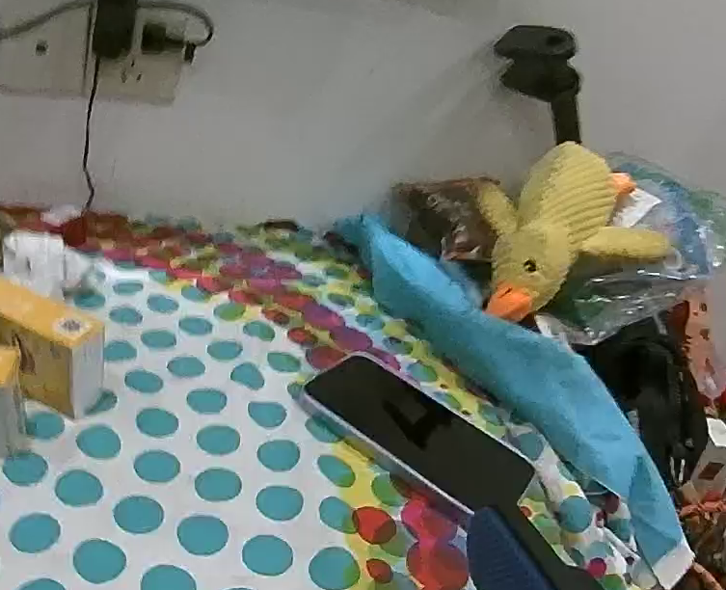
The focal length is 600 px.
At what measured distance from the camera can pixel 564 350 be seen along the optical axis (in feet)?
1.290

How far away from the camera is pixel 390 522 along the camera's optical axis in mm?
299

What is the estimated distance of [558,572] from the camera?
8.5cm

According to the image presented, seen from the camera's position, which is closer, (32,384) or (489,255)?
(32,384)

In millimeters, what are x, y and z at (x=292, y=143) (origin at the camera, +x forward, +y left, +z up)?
(561, 64, 147)

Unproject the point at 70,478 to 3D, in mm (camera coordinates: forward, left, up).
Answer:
(260, 143, -92)

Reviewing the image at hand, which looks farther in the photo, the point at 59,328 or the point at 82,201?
the point at 82,201

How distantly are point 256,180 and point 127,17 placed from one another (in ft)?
0.676

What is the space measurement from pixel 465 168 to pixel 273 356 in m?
0.330

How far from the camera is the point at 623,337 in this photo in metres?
0.451

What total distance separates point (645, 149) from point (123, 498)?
67.7cm

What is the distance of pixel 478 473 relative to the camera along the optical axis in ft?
1.111

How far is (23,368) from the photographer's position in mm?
290

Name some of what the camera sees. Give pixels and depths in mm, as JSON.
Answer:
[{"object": "slick phone", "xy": [418, 435], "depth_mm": 353}]

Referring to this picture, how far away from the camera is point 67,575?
213mm

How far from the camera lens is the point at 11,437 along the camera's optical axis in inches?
9.89

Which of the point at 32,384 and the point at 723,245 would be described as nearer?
the point at 32,384

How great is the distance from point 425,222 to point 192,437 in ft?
1.088
